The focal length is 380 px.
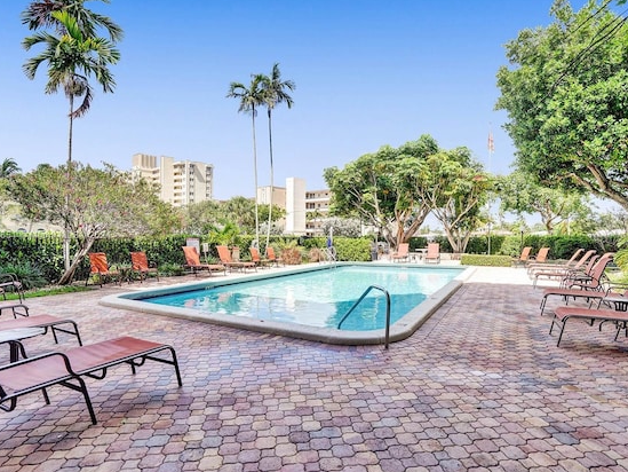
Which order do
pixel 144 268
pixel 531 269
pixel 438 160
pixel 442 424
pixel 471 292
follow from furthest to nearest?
1. pixel 438 160
2. pixel 531 269
3. pixel 144 268
4. pixel 471 292
5. pixel 442 424

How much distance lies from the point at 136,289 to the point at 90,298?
60.1 inches

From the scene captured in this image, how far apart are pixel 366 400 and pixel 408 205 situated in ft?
79.7

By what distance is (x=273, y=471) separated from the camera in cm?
227

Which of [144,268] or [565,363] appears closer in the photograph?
[565,363]

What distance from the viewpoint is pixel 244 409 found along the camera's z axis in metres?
3.10

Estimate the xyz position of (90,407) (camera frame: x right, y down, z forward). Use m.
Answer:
(-1.63, 1.26, 2.85)

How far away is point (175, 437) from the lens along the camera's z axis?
2.69 metres

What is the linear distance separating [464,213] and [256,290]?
715 inches

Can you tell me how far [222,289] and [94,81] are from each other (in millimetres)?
7748

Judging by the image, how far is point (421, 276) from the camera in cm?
1618

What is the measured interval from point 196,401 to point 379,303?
277 inches

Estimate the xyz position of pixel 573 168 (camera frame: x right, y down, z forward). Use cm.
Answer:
(1101, -283, 1550)

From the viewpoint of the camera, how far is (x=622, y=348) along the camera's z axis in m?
4.67

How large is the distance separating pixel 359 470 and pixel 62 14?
532 inches

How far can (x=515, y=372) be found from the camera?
12.8 ft

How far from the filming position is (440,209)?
26.2m

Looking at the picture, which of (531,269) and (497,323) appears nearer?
(497,323)

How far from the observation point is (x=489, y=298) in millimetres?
8964

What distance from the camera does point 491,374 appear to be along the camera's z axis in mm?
3870

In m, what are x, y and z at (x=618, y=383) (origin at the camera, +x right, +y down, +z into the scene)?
(2.99, 1.45, 3.58)

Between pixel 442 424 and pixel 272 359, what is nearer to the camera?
pixel 442 424

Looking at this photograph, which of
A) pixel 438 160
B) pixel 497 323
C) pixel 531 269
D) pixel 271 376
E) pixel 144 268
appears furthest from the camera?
pixel 438 160
